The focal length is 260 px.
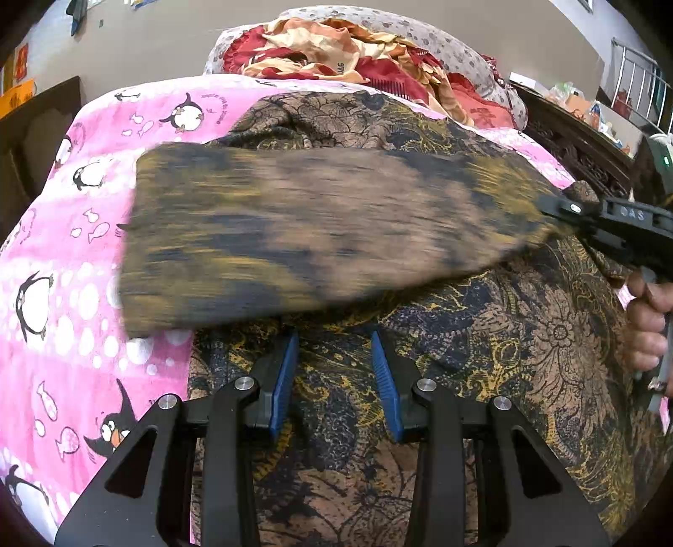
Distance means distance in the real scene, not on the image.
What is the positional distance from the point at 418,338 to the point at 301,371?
5.8 centimetres

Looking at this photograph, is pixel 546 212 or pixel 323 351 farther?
pixel 546 212

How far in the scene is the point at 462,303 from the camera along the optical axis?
0.133m

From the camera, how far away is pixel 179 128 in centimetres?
18.1

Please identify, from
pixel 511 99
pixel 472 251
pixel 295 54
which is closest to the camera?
pixel 472 251

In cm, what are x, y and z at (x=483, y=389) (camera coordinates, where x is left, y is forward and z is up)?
(-7.5, 10.3, -5.7)

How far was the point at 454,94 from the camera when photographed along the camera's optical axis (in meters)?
0.640

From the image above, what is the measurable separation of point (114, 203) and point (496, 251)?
0.281 m

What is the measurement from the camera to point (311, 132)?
198 mm

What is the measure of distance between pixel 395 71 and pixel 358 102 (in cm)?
52.7

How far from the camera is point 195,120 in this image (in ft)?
0.609

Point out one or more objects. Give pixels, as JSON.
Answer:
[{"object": "pink penguin bedspread", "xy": [63, 274]}]

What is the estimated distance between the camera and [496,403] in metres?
0.063

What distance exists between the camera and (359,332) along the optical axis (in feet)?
0.396

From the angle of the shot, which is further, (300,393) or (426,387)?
(300,393)

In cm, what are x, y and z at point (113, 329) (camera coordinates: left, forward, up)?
(11.1, 9.4, -2.8)

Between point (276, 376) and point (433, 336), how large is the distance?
0.265ft

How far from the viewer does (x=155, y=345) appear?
3.84 inches
